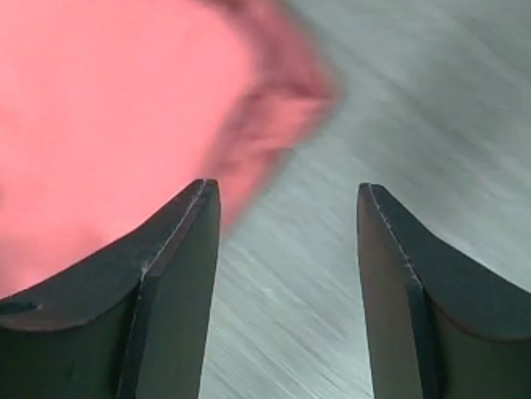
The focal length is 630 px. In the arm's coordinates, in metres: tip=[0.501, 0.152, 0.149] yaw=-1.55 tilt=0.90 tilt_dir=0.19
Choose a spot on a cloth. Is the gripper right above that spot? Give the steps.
Cloth: at (44, 68)
Where the gripper would land: (349, 166)
Gap right in the image ≈ -0.128 m
Gap up in the image ≈ 0.041 m
Image right, in the arm's axes = (cos(yaw), sin(yaw)) = (cos(-1.55), sin(-1.55)) = (0.021, -1.000)
Image up, in the arm's axes = (-sin(yaw), cos(yaw)) = (1.000, 0.021)
Move = gap right × image right + gap up × image up = -0.128 × (0.021, -1.000) + 0.041 × (1.000, 0.021) = (0.038, 0.129) m
Goal = tip + move = (0.501, 0.152) + (0.038, 0.129) = (0.539, 0.281) m
Length of the move = √(0.038² + 0.129²) = 0.134 m
Lined up (within 0.02 m)? 0.134 ≥ 0.02, so no
